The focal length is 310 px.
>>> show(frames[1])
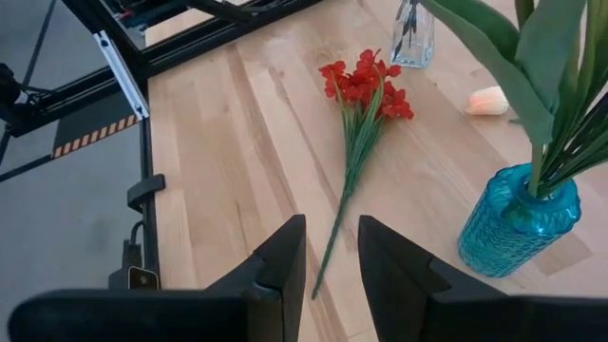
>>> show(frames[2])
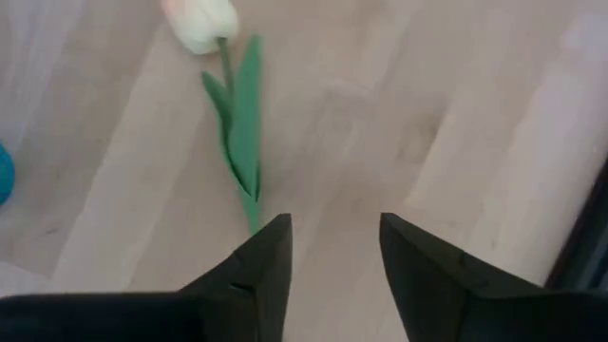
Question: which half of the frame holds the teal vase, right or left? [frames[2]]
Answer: left

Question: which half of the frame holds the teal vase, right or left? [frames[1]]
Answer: right

